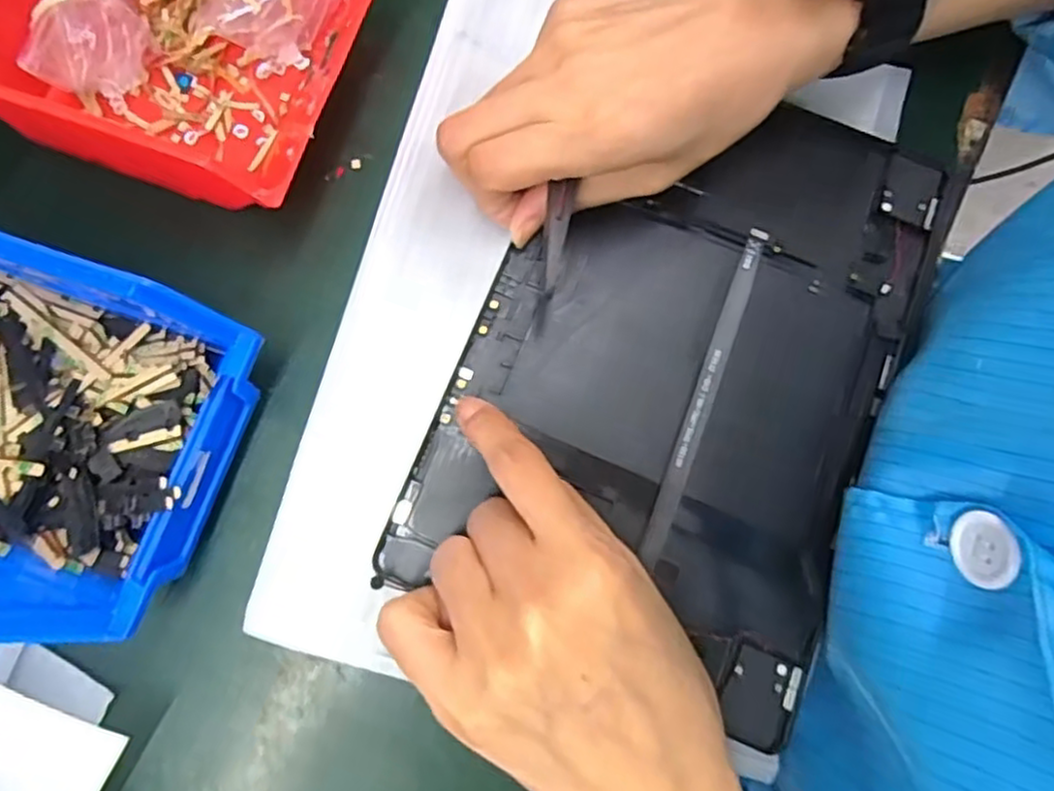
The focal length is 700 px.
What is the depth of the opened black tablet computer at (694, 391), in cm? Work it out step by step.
Edges: (947, 187), (722, 711)
Physical span: about 22.3 cm
Span in the image = sqrt((947 - 722)^2 + (711 - 187)^2) = 570 px
Depth = focal length * physical span / span in the image = 700 * 22.3 / 570 = 27.4 cm
